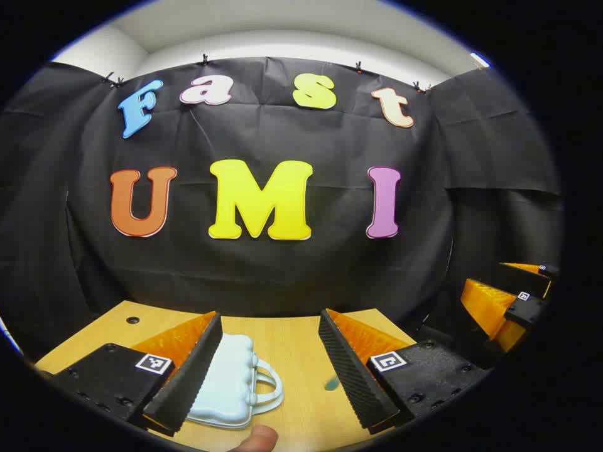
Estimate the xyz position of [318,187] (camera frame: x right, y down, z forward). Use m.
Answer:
(0.057, -0.144, 0.651)

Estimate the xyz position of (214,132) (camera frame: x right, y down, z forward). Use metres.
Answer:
(-0.287, -0.373, 0.577)

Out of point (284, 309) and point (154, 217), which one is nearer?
point (154, 217)

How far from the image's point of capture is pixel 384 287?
74.3 cm

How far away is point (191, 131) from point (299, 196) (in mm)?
474

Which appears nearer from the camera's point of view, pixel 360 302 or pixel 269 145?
pixel 269 145

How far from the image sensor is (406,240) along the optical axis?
743 millimetres

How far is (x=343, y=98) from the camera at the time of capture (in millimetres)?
665

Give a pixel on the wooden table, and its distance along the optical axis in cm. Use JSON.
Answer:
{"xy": [294, 345], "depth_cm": 51.7}

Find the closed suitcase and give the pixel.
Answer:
(231, 389)

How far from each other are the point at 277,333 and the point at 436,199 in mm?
877

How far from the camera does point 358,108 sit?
676 millimetres

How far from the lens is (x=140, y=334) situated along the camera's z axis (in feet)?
1.269

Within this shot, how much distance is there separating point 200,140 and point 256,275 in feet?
1.846

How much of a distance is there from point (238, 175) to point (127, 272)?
0.603 metres

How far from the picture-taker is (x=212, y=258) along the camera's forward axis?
1.983 feet

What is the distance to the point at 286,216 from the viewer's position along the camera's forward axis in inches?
25.03

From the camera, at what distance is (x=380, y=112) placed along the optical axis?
2.277 feet
